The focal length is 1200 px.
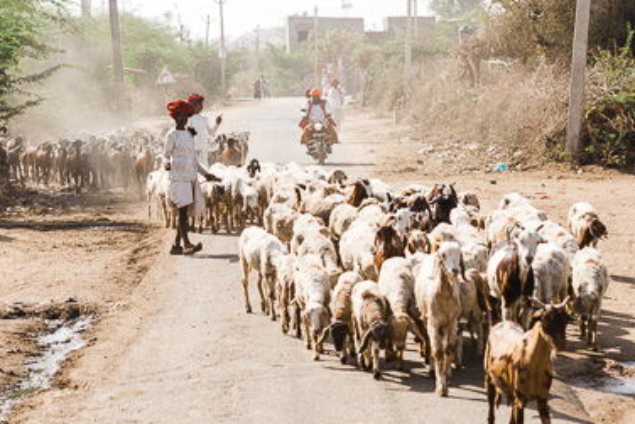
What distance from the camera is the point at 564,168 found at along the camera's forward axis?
76.1 ft

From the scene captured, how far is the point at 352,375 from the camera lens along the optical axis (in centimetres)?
860

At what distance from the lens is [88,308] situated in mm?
11518

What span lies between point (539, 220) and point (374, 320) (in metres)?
3.54

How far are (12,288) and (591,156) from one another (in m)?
14.2

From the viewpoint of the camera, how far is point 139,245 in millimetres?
15435

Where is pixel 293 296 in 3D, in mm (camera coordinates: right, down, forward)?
(-204, 708, 10060)

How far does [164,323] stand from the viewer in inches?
418

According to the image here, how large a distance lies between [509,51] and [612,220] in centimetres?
1469

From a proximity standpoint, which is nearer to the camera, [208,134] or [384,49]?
[208,134]

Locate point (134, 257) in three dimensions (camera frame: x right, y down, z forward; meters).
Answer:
(-2.20, 0.55, 14.50)

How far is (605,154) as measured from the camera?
76.6 feet

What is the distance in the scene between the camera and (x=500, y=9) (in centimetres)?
3083

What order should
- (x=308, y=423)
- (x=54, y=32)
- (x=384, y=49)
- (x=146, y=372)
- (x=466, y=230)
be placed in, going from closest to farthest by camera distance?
(x=308, y=423) → (x=146, y=372) → (x=466, y=230) → (x=54, y=32) → (x=384, y=49)

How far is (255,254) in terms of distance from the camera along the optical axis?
35.7 feet

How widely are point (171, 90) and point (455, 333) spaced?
158 ft

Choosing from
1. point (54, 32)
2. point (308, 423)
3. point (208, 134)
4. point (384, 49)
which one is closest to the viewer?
point (308, 423)

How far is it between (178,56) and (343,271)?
52512 millimetres

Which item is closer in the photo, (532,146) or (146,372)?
(146,372)

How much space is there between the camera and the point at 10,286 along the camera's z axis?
484 inches

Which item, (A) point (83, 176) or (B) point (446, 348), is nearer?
(B) point (446, 348)

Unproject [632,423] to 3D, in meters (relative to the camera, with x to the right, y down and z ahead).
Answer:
(1.98, 1.33, 7.47)

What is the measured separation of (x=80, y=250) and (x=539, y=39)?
17.2m
